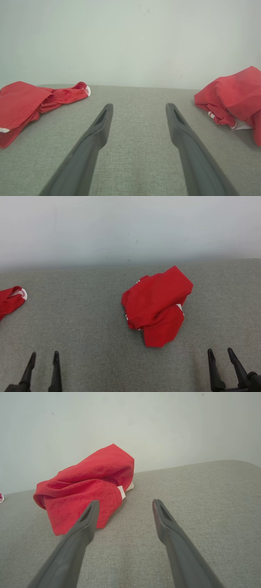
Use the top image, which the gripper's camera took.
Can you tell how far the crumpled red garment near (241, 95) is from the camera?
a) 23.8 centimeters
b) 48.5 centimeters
a
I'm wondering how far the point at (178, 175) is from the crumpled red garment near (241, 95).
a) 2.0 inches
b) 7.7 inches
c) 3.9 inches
b
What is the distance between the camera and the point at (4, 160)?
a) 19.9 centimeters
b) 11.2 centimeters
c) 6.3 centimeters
a
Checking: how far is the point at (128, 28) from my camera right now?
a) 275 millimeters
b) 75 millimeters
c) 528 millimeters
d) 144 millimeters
c
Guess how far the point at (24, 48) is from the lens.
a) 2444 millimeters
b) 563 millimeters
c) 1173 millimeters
b
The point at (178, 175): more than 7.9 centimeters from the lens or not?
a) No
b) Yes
b
